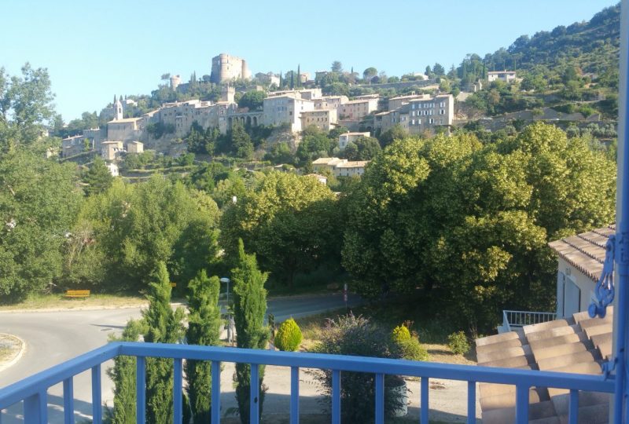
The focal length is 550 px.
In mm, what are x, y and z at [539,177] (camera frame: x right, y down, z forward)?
(6189, -940, 15219)

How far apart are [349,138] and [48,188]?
54.3 meters

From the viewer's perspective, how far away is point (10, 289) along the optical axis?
2153 centimetres

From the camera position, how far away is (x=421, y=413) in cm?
212

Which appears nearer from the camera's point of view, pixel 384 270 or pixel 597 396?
pixel 597 396

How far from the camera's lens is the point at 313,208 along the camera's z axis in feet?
71.8

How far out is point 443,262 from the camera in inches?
619

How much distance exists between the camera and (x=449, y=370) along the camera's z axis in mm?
1963

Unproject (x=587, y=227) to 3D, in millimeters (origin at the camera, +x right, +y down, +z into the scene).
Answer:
(7361, 413, 14922)

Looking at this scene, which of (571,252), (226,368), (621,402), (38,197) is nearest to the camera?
(621,402)

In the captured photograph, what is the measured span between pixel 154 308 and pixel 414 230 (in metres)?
9.20

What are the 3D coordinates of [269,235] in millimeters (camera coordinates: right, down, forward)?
(-1732, 889, 21219)

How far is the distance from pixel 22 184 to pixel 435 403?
18.8 meters

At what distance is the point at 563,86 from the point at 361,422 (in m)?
70.0

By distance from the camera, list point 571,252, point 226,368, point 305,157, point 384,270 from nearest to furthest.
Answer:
1. point 571,252
2. point 226,368
3. point 384,270
4. point 305,157

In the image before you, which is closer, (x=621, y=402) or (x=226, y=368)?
(x=621, y=402)

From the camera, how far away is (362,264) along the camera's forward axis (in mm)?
17469

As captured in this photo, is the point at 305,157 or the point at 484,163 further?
the point at 305,157

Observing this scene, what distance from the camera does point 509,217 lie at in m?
14.6

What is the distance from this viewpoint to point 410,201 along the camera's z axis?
1770 centimetres

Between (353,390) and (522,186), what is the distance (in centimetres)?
954

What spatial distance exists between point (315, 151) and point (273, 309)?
51.1 meters

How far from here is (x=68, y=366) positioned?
2051mm
